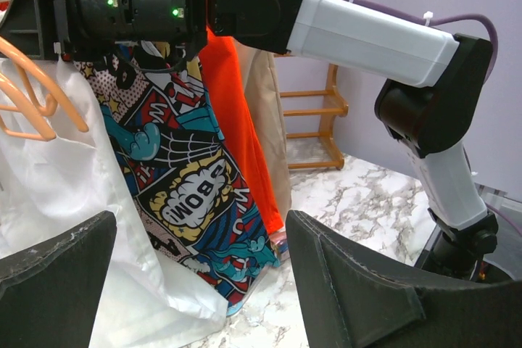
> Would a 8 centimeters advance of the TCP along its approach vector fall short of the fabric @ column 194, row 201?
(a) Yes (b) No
a
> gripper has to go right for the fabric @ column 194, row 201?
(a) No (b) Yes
a
